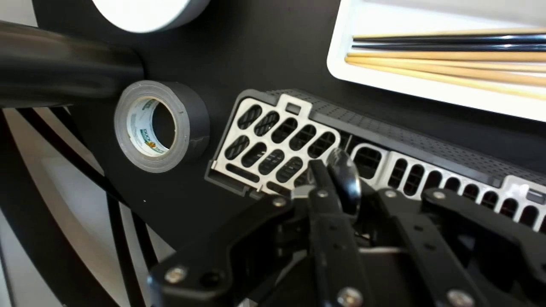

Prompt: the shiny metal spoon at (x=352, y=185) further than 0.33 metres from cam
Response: No

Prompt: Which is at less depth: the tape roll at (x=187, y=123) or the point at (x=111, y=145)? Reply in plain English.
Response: The tape roll at (x=187, y=123) is closer.

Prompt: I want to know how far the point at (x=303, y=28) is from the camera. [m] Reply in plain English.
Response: Around 0.367 metres.

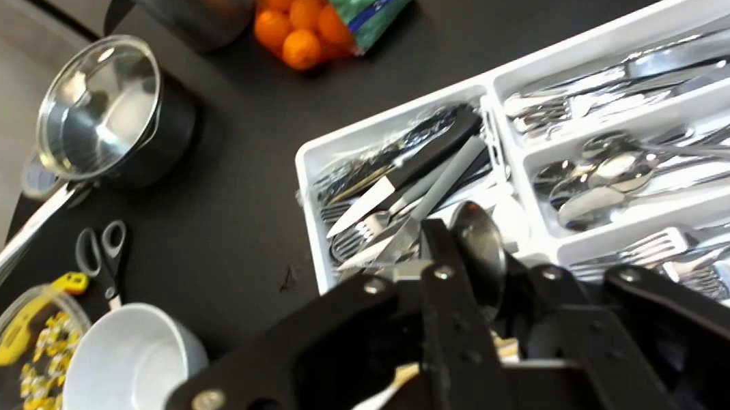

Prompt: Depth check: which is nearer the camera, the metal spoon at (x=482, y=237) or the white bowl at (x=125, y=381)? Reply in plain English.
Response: Closer: the metal spoon

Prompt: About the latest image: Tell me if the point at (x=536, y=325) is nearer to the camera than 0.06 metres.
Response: No

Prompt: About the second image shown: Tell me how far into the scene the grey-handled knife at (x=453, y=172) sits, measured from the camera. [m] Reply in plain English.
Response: Maybe 0.505 metres.

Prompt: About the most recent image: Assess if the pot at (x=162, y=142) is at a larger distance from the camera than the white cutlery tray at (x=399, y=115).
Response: Yes

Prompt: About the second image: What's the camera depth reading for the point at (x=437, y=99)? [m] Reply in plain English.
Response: The point at (x=437, y=99) sits about 0.523 metres away.

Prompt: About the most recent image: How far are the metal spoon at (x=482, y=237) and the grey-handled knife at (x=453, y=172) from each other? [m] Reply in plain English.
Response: That's roughly 0.361 metres.

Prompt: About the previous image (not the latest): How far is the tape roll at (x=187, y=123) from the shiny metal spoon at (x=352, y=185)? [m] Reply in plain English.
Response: Roughly 0.286 metres.

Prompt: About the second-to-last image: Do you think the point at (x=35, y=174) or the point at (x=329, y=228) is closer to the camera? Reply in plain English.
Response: Closer: the point at (x=329, y=228)

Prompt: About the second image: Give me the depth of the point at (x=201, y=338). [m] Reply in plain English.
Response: 0.589 metres from the camera.

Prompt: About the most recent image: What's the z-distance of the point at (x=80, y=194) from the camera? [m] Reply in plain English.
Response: 0.703 metres or so.

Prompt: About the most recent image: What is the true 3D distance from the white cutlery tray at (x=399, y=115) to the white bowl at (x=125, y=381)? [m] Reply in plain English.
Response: About 0.436 metres apart.

